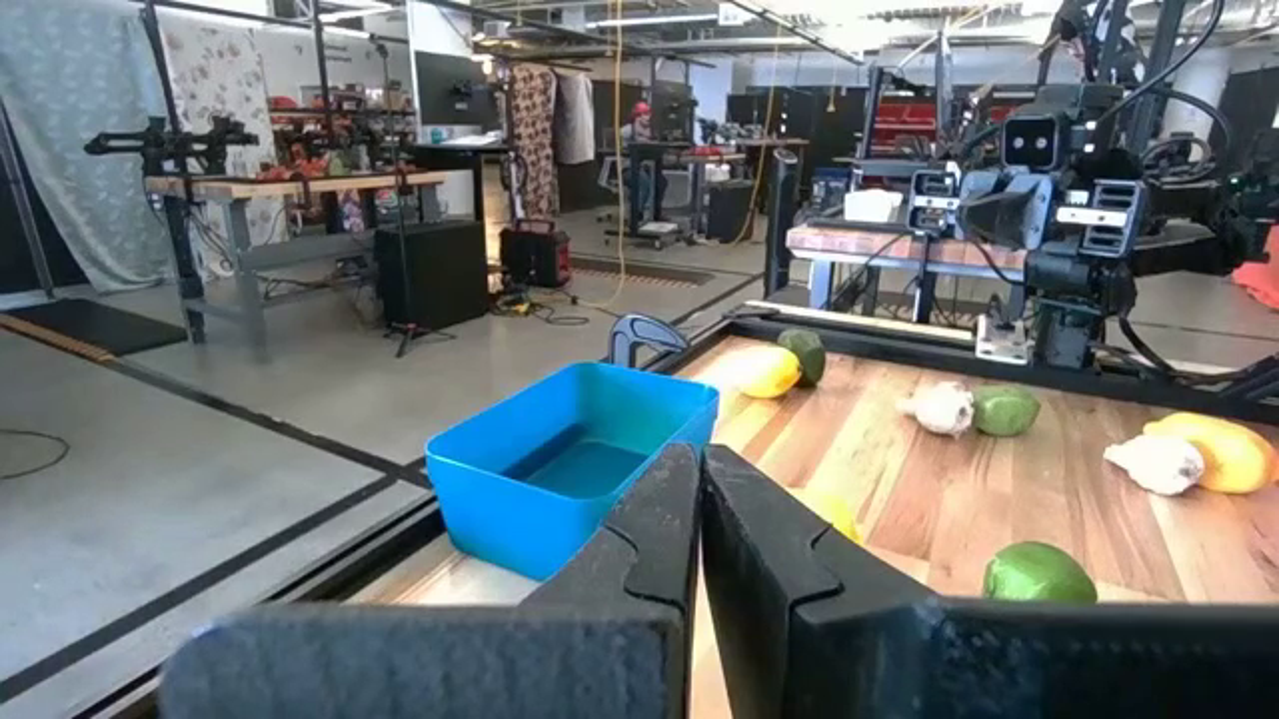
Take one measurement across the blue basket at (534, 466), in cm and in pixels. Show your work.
Real size: about 20.6 cm
Edges: (448, 529), (713, 388)
Apparent size = sqrt((713 - 448)^2 + (529 - 388)^2) = 300 px
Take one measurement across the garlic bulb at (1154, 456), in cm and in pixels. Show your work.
Real size: about 4.0 cm
Edges: (1154, 436), (1154, 492)
Apparent size = 492 - 436 = 56 px
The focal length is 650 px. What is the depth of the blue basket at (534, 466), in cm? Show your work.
Depth = focal length * real size / apparent size = 650 * 20.6 / 300 = 44.6 cm
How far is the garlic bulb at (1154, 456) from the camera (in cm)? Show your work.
Depth = focal length * real size / apparent size = 650 * 4.0 / 56 = 46.4 cm
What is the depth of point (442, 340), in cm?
358.1
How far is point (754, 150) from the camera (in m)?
5.490
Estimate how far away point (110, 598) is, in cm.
157.3
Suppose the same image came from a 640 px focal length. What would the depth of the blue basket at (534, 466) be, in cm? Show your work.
Depth = focal length * real size / apparent size = 640 * 20.6 / 300 = 43.9 cm
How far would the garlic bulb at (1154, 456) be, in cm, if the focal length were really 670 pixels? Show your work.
Depth = focal length * real size / apparent size = 670 * 4.0 / 56 = 47.9 cm
